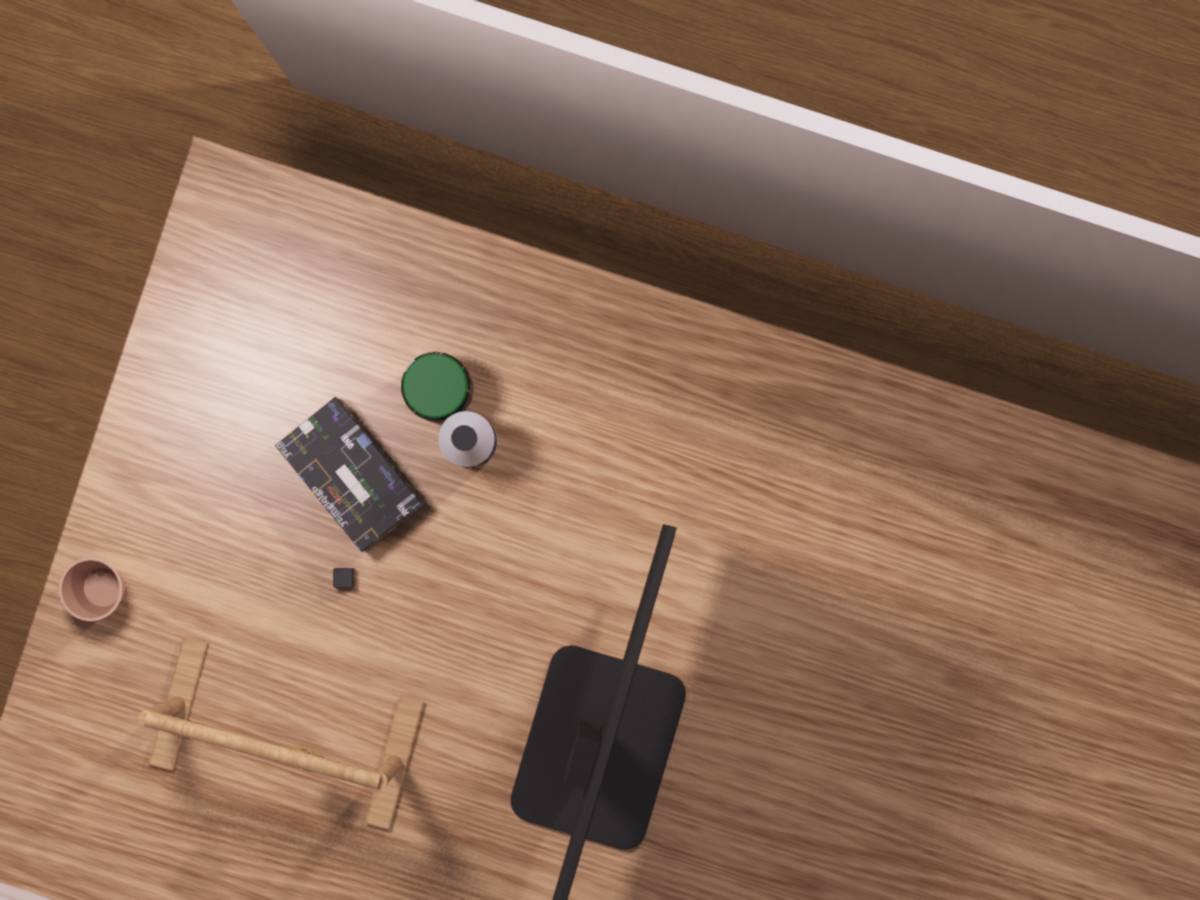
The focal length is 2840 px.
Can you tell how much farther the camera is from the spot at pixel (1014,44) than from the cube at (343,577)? 2.6 feet
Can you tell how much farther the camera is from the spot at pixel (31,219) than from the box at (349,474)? 2.7 feet
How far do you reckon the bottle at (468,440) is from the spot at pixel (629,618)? 1.1 feet
